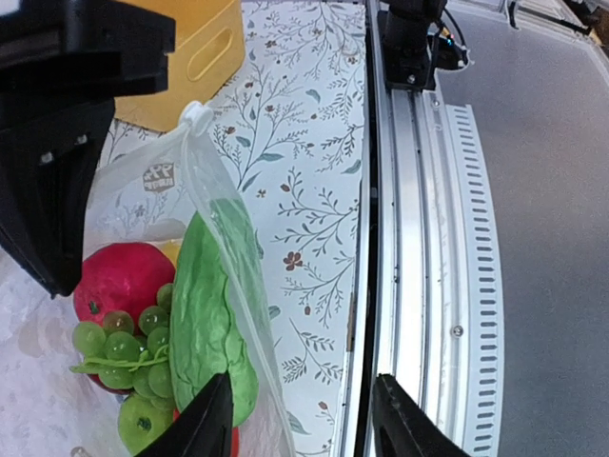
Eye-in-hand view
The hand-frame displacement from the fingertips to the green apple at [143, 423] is 4.5 inches left, 4.8 inches down and 1.7 inches forward.
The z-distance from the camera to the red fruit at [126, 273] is 6.8 inches.
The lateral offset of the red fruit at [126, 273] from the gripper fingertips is 4.1 inches left.
